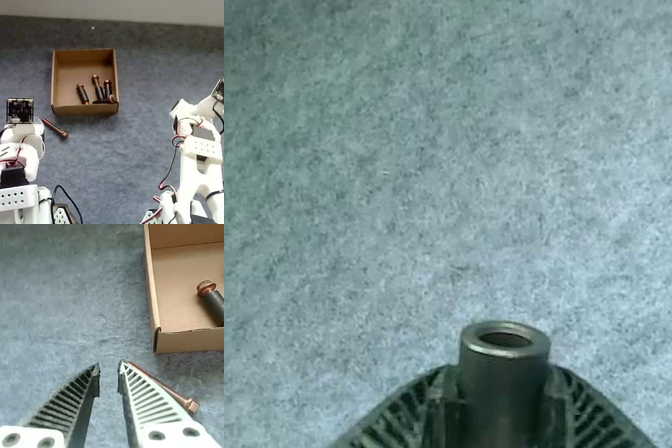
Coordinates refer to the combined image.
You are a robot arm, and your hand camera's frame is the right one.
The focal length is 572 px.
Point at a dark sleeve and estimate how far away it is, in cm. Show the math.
Location: (499, 427)
Edges: (455, 408), (541, 421)
Span in the image = √((541 - 455)² + (421 - 408)²) = 87 px
Physical span ≈ 1.8 cm
Depth = focal length · physical span / span in the image = 572 · 1.8 / 87 = 11.8 cm
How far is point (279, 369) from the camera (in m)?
0.223
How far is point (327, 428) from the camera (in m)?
0.210
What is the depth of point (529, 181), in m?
0.214
